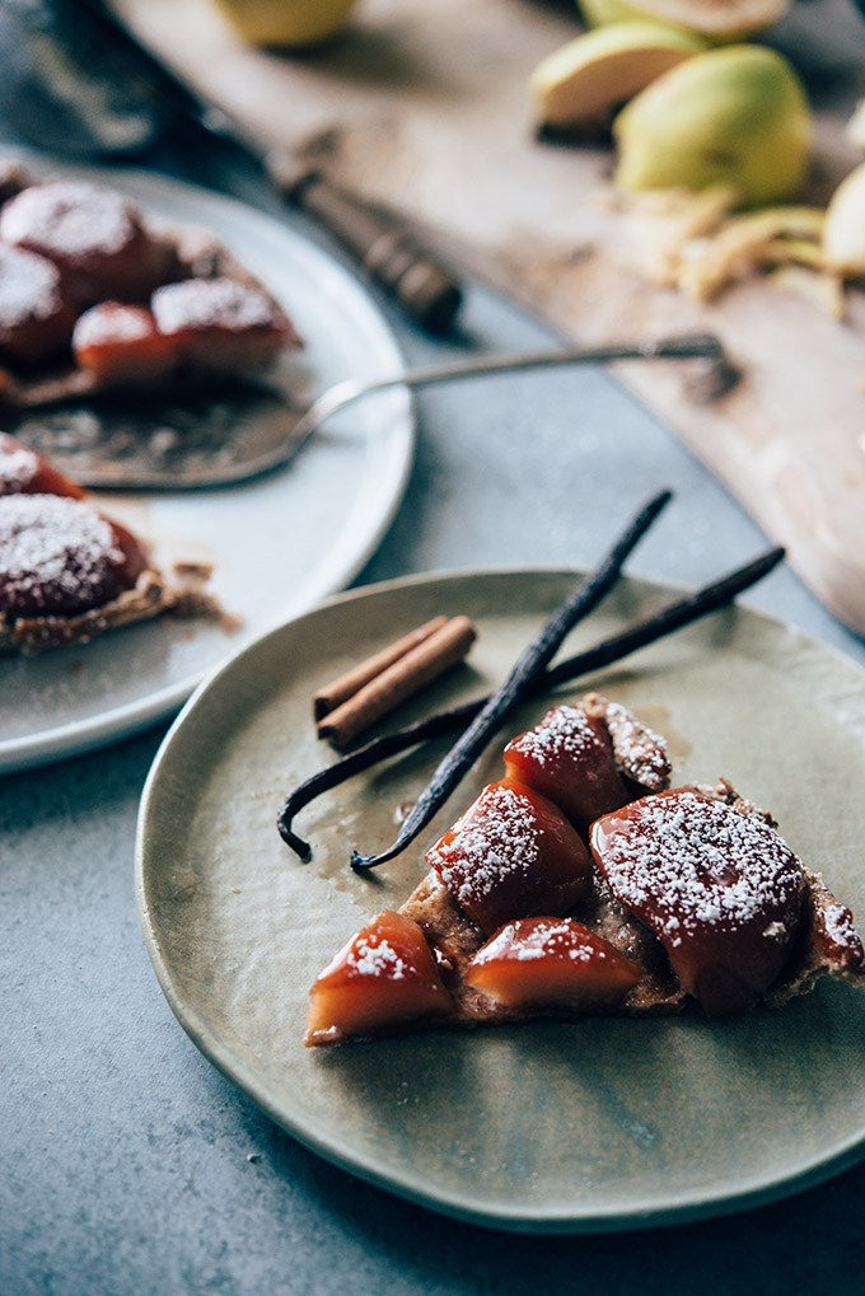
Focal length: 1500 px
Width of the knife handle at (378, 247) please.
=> 22 millimetres
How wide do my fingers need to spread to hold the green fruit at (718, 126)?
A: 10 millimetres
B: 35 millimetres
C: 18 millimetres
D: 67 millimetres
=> D
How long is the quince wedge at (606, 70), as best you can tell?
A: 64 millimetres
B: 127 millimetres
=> A
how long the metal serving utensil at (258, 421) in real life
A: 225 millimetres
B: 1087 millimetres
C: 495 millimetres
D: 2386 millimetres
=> A
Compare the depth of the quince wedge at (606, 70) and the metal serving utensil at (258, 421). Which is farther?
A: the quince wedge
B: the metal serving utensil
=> A
